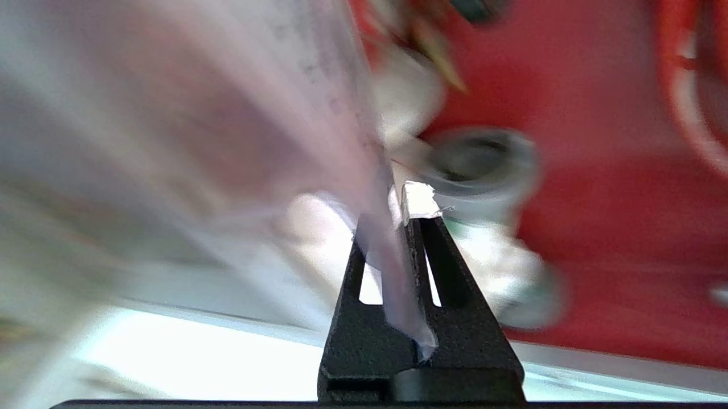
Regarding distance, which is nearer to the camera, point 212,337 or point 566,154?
point 566,154

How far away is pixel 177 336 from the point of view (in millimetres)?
842

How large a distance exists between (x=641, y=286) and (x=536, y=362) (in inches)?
6.66

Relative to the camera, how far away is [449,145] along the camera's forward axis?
34.8 cm

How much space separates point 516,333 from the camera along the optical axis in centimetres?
46.2

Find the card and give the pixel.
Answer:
(256, 142)

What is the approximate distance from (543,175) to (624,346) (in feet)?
0.687

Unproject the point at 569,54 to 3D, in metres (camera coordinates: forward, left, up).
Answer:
(0.290, -0.162, 0.120)

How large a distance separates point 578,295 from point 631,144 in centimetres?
21.0

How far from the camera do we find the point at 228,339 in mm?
744

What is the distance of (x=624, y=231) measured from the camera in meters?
0.417

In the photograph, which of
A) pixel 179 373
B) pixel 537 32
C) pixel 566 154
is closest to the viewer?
pixel 537 32

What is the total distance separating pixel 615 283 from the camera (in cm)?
44.2

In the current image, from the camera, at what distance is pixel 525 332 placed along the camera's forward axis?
454 mm

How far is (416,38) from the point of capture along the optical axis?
27.7 centimetres

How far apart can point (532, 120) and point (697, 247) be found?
24.6cm

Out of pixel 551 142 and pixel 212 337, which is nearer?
pixel 551 142

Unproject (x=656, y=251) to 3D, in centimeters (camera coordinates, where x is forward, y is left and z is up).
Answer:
(42.2, -33.7, -5.4)
